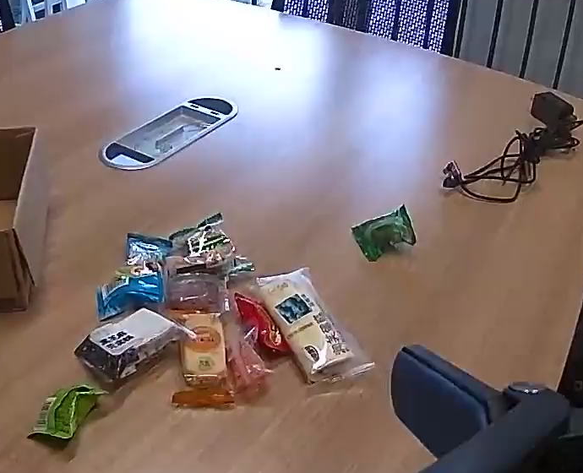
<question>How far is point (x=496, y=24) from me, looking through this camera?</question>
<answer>185.0 cm from the camera.</answer>
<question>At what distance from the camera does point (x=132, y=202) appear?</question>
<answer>Its depth is about 71.7 cm.</answer>
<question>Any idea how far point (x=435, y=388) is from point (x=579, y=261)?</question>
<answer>Looks like 66.5 cm.</answer>
